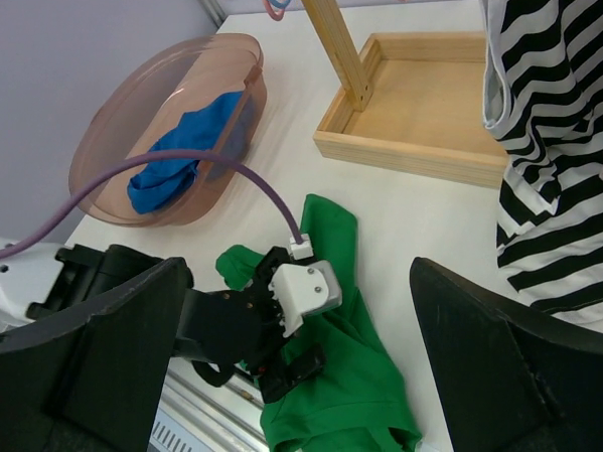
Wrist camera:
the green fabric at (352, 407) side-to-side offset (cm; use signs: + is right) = 6
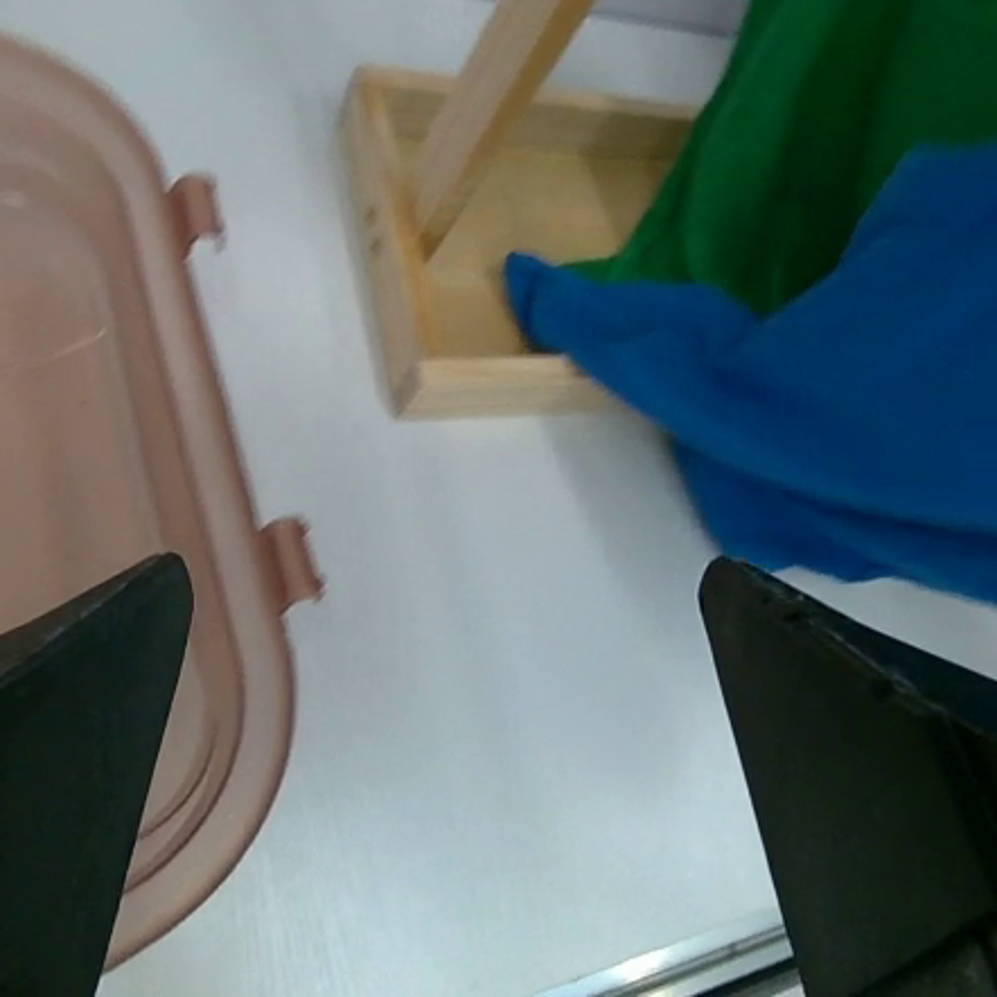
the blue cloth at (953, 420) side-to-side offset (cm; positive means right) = 23
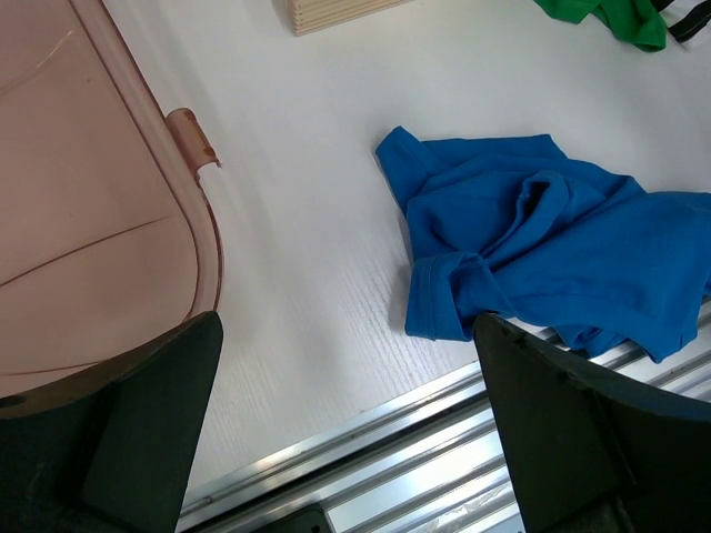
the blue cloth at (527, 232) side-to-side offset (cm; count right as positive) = 13
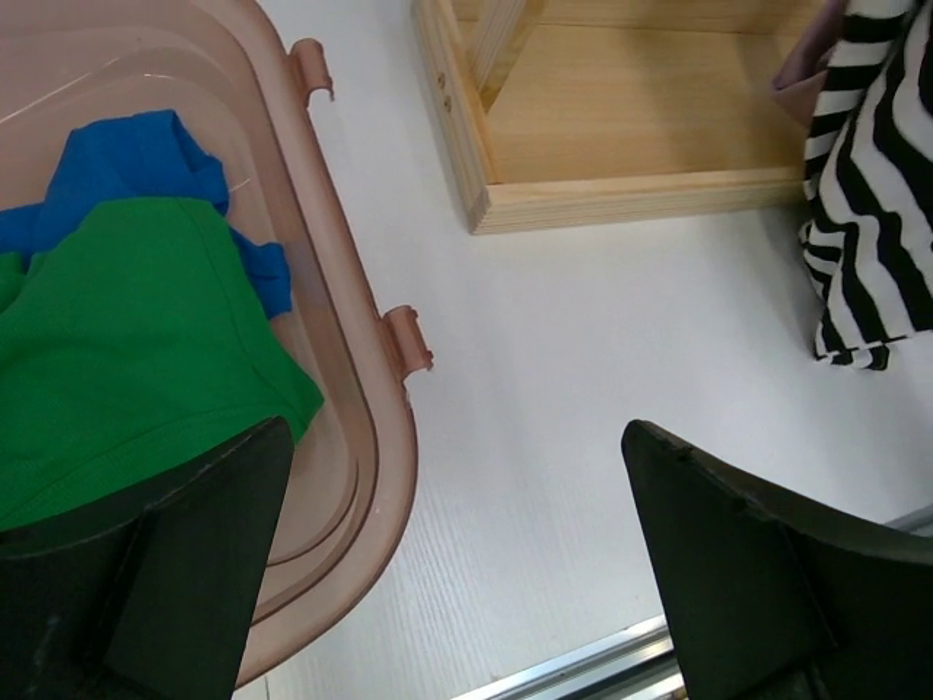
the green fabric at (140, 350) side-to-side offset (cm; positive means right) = -17
